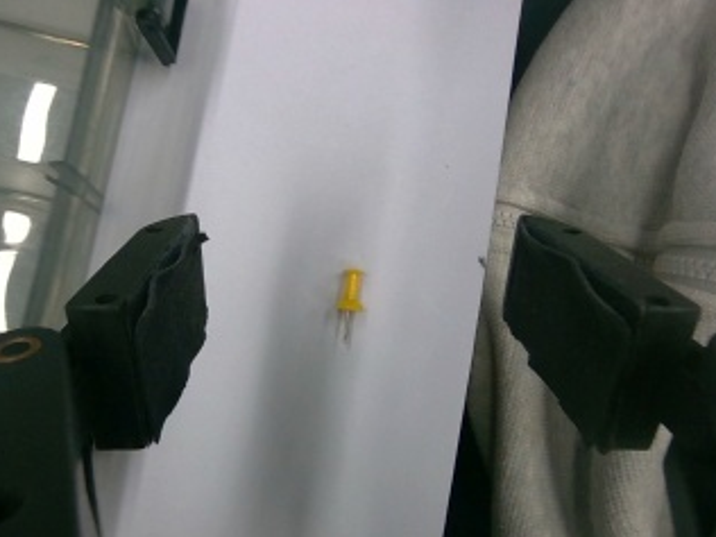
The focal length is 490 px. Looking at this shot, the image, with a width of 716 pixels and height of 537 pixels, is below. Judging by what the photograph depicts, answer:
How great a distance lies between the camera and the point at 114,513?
0.136 meters

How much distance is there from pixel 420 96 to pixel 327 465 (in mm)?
124

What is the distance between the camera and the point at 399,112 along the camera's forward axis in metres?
0.164

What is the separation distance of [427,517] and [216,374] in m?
0.082

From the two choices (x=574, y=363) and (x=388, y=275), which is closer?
(x=574, y=363)

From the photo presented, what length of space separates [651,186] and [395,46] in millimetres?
129

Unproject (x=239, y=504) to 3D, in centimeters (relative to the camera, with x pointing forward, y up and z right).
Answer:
(14.5, -7.1, -3.6)

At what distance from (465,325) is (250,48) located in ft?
0.372

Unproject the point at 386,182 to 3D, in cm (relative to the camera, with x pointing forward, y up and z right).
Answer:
(16.1, 2.8, 0.9)

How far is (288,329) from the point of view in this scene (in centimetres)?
15.1

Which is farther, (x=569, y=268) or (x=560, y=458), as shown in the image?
(x=560, y=458)

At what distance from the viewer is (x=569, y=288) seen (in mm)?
87

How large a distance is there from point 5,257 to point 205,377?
66 millimetres

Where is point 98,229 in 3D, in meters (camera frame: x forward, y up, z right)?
(0.139, 0.011, -0.077)

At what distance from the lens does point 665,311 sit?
74 mm

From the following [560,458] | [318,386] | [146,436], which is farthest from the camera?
[560,458]

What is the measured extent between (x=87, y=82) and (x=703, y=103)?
203 mm

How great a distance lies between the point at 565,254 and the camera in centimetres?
9.0

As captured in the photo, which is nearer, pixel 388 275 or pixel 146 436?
pixel 146 436

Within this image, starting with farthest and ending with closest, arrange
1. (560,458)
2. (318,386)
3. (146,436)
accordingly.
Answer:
(560,458) > (318,386) > (146,436)

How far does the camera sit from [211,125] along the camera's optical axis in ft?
0.488

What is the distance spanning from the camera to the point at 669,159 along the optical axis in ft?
0.706

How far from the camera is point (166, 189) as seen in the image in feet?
0.474
